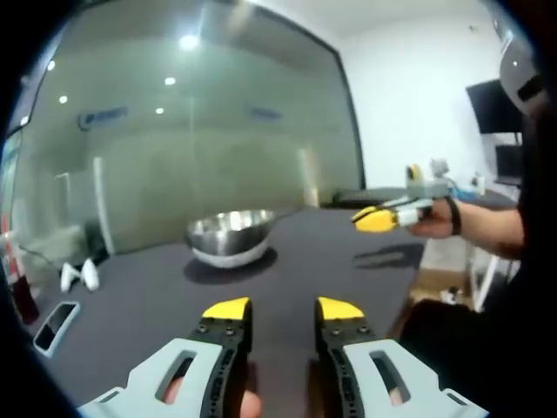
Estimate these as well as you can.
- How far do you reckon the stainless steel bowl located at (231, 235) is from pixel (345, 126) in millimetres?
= 1389
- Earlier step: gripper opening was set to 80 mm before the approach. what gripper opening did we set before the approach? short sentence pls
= The gripper opening was set to 80 mm.
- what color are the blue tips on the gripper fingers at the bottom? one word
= Yellow
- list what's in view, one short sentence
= I can see a shiny metal bowl, a phone-like object and a white two-pronged gadget on a dark table, with gripper fingers in front, a person's arm holding a tool, a glass wall and dark screens behind.
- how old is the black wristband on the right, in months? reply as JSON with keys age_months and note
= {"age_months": null, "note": "can't tell age from a photo"}
